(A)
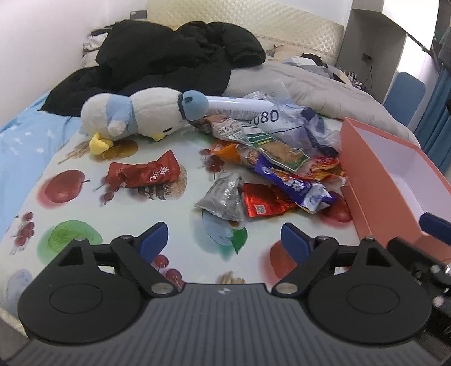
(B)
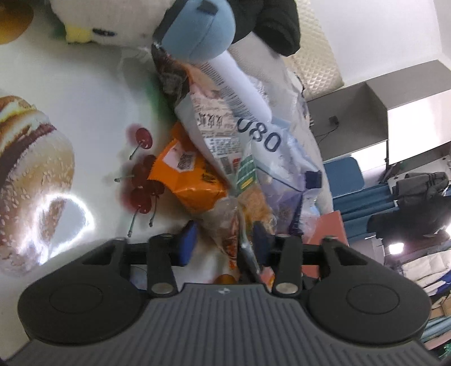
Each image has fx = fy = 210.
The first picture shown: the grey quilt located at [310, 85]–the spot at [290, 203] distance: 62.0 centimeters
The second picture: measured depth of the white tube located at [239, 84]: 27.4 centimeters
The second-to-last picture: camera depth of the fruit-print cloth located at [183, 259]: 24.8 centimeters
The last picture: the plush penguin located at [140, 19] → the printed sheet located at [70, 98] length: 7.2 centimeters
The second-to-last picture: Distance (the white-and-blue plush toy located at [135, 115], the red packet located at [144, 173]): 12.2 centimeters
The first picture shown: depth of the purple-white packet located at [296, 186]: 32.3 centimeters
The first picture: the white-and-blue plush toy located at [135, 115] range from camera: 36.5 centimeters
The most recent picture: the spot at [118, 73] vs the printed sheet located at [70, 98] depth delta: 4.4 centimeters
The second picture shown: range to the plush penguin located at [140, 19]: 10.4 centimeters
